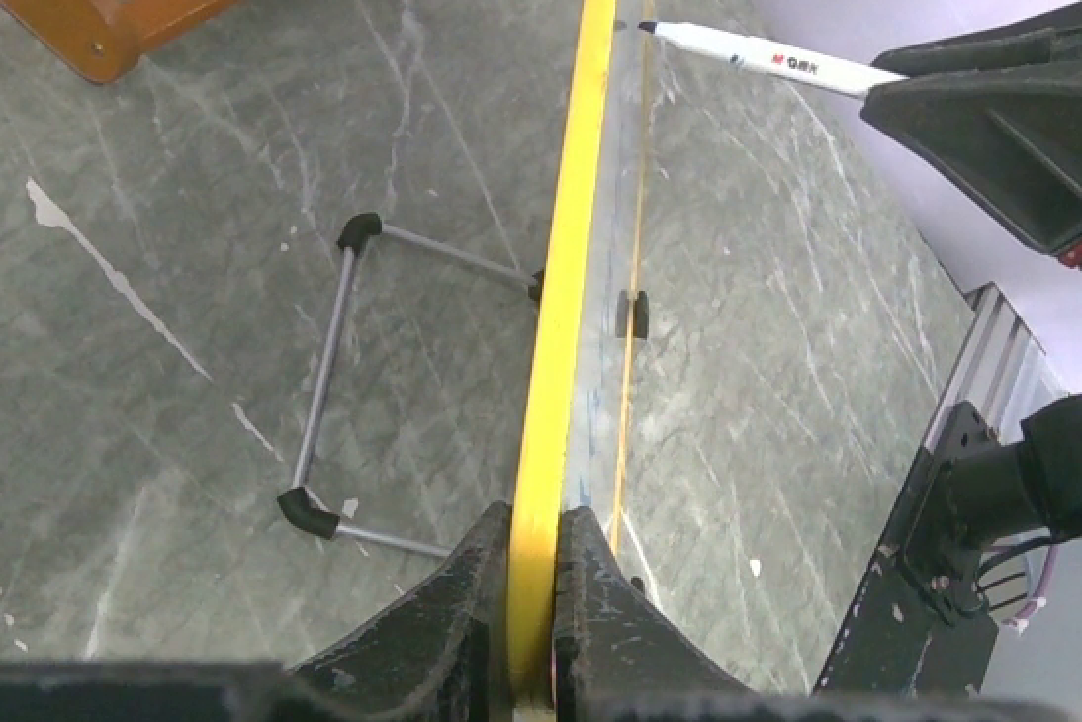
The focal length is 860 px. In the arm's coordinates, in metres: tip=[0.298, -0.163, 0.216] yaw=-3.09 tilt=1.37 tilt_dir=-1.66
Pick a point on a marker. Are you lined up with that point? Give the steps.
Marker: pixel (766, 58)
Spot straight below the gripper: (225, 671)
Gap right in the image: about 0.081 m
Gap up in the image: about 0.167 m
Image right, in the arm's axes = (cos(yaw), sin(yaw)) = (cos(-3.09), sin(-3.09)) = (-0.999, -0.052)
Image up, in the arm's axes = (-sin(yaw), cos(yaw)) = (0.052, -0.999)
Move = gap right * image right + gap up * image up = 0.081 * (-0.999, -0.052) + 0.167 * (0.052, -0.999) = (-0.072, -0.171) m
Target = tip + move = (0.298, -0.163) + (-0.072, -0.171) = (0.226, -0.334) m
Length of the move = sqrt((-0.072)^2 + (-0.171)^2) = 0.186 m
Lined up (within 0.02 m)? 0.186 >= 0.02, so no
